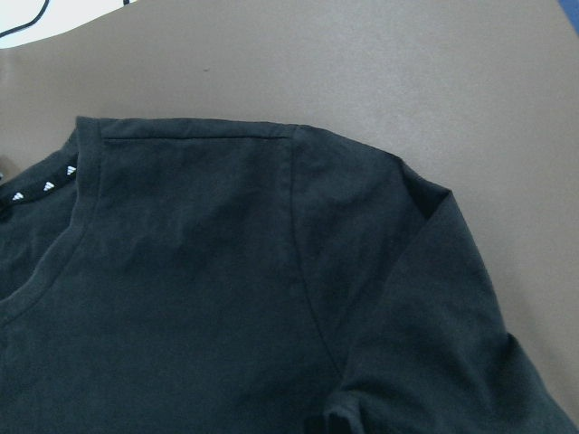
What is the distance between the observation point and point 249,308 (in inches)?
9.08

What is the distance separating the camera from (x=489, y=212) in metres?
0.22

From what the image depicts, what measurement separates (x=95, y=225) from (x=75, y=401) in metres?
0.10

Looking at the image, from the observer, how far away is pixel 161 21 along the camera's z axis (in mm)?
297

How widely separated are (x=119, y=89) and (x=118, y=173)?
66mm

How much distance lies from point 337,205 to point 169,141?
0.377 feet

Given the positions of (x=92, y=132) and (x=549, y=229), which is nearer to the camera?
(x=549, y=229)

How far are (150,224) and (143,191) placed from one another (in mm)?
23

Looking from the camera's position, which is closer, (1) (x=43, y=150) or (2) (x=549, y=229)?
(2) (x=549, y=229)

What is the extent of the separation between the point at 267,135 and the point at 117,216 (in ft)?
0.35

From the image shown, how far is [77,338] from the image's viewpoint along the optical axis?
0.25 metres

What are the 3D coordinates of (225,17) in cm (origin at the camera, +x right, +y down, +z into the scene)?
(-4.5, -13.6, 28.7)

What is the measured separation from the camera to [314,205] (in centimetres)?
23.8

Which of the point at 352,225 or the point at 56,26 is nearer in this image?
the point at 352,225

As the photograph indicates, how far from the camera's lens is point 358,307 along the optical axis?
0.21 metres

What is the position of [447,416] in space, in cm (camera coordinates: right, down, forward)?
(6.9, 8.8, 18.4)

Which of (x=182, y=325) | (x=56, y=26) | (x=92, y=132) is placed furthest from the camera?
(x=56, y=26)

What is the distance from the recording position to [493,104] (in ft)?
0.77

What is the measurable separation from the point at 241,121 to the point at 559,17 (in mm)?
195

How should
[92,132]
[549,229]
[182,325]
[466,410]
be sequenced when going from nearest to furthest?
[466,410] → [549,229] → [182,325] → [92,132]

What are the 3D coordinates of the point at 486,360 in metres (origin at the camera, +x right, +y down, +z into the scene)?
(0.091, 0.067, 0.194)

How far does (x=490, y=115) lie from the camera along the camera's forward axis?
0.23 m

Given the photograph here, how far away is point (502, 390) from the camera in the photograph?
18.9 centimetres
